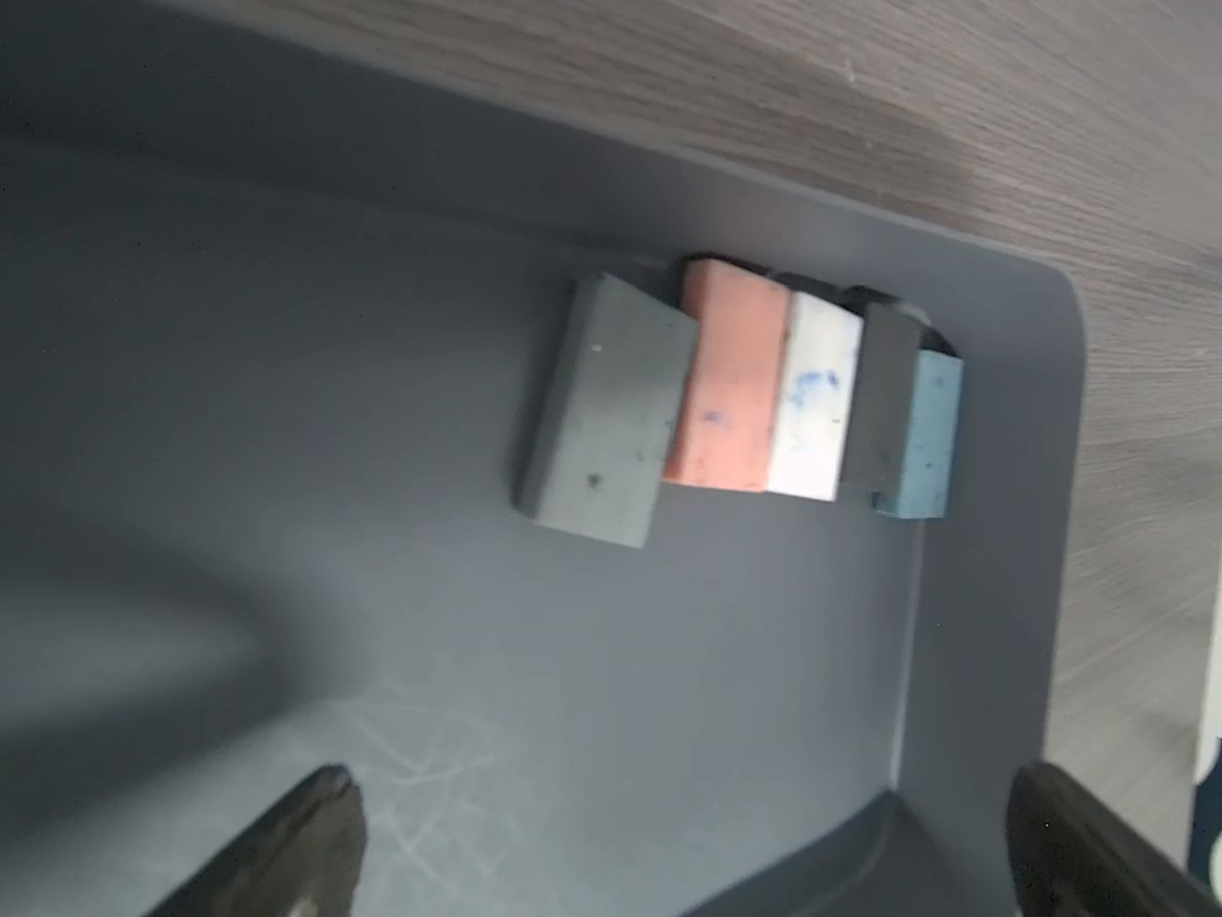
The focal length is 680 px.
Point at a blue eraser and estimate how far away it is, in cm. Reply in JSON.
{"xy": [920, 500], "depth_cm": 19.2}
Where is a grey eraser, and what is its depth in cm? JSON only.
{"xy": [590, 487], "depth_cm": 12.5}
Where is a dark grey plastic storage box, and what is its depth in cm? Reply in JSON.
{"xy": [133, 281], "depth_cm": 9.0}
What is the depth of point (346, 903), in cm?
9.3
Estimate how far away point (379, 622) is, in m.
0.114
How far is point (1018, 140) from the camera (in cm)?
23.1
